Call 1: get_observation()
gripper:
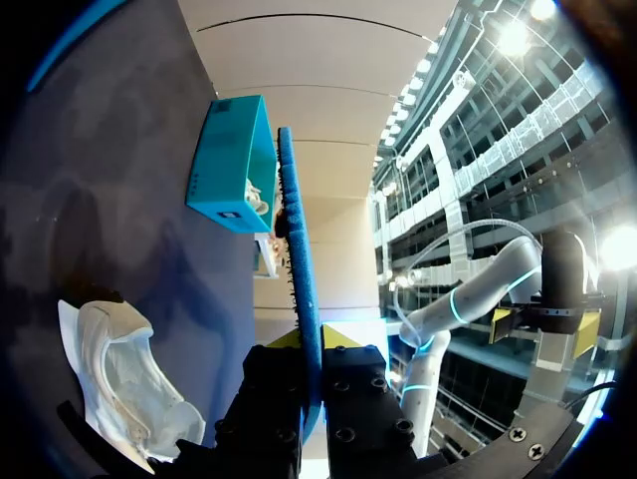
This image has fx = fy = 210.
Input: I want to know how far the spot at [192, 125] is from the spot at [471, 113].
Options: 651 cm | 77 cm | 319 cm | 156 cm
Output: 651 cm
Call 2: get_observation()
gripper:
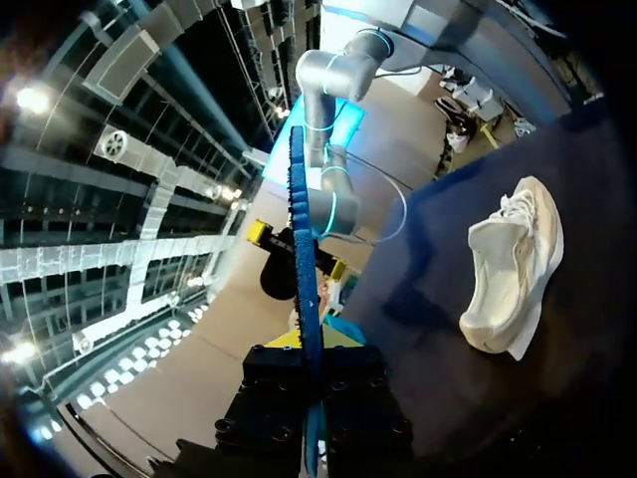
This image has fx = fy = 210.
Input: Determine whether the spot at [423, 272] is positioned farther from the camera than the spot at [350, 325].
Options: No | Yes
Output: No
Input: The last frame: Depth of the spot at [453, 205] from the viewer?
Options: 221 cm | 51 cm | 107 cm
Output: 51 cm
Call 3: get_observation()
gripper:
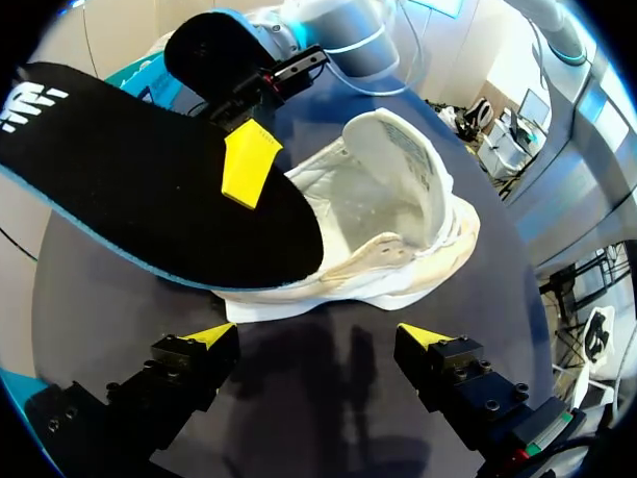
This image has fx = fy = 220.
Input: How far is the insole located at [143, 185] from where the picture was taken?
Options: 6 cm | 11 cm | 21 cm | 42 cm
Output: 6 cm
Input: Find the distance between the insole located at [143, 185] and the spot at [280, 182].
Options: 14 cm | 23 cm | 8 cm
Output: 8 cm
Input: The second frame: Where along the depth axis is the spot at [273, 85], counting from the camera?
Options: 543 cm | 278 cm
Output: 543 cm
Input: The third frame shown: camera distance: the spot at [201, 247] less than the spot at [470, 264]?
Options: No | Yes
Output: Yes
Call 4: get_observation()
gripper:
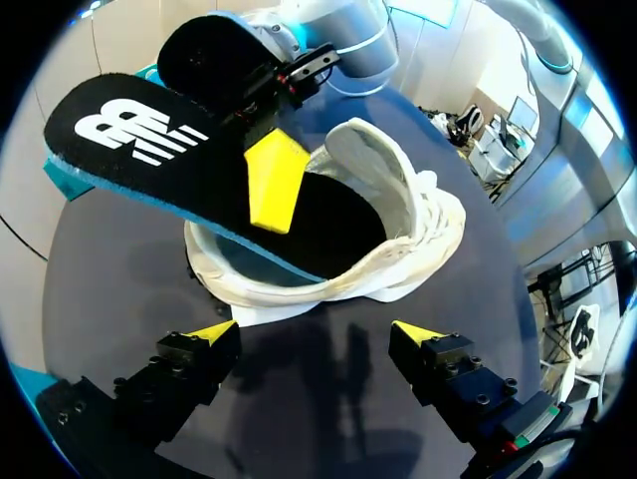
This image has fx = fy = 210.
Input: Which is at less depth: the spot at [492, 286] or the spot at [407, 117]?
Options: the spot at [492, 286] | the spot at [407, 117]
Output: the spot at [492, 286]
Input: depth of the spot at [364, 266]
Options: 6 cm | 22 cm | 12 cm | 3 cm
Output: 12 cm
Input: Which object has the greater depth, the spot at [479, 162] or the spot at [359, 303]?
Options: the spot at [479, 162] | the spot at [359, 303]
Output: the spot at [479, 162]
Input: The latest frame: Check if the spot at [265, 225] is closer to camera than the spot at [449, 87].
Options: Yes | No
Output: Yes
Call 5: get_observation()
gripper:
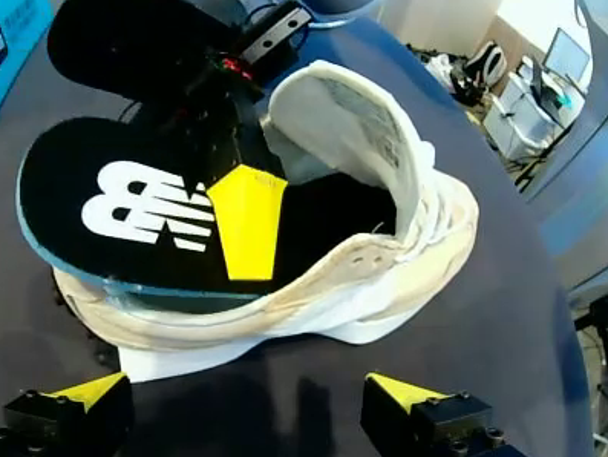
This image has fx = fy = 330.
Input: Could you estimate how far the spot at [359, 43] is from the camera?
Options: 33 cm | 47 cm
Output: 47 cm
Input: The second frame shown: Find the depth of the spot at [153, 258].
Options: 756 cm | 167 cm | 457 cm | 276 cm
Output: 457 cm
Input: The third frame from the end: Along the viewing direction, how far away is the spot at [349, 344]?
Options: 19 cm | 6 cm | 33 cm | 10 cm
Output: 19 cm
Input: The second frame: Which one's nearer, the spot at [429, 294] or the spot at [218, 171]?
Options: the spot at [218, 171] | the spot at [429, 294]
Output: the spot at [429, 294]
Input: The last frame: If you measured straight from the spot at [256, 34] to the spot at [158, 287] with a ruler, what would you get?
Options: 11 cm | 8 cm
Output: 11 cm
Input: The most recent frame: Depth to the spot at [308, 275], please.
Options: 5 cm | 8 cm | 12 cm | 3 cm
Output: 12 cm
